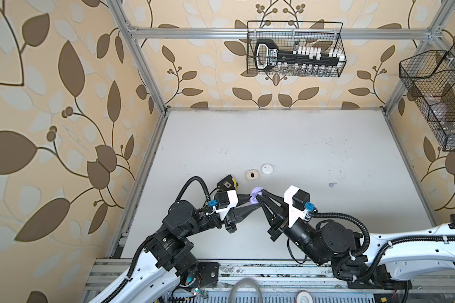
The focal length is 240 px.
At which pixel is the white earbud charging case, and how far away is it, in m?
(267, 168), 0.984 m
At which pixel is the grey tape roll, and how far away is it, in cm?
(242, 281), 70.5 cm
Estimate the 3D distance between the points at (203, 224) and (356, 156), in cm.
73.8
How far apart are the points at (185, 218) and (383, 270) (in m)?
0.539
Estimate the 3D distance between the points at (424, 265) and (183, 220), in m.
0.557
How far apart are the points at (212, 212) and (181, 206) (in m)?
0.071
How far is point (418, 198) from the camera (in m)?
0.915
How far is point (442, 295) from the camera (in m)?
0.764
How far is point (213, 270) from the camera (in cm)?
75.6
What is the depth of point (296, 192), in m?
0.497
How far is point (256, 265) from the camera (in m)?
0.780
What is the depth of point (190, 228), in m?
0.547
